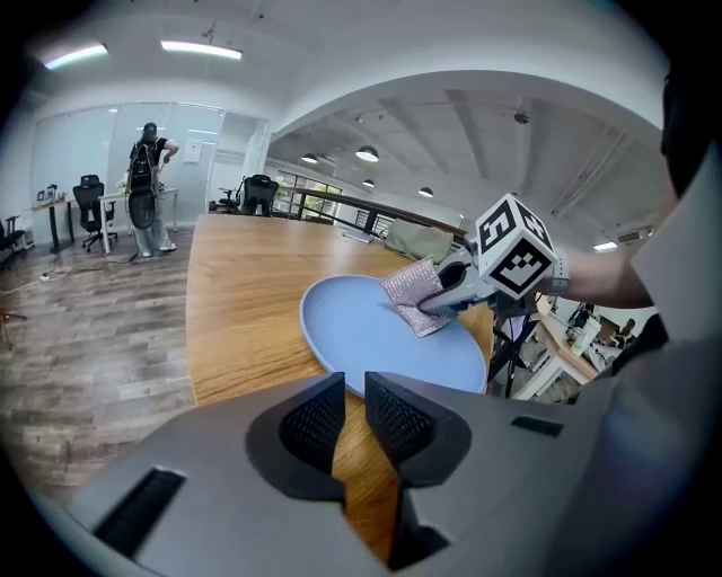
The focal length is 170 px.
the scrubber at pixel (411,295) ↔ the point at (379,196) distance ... 7.14 metres
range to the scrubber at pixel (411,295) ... 0.26 metres
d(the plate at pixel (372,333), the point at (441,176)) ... 7.14 metres
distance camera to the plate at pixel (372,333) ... 0.23 metres
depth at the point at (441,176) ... 5.16 metres
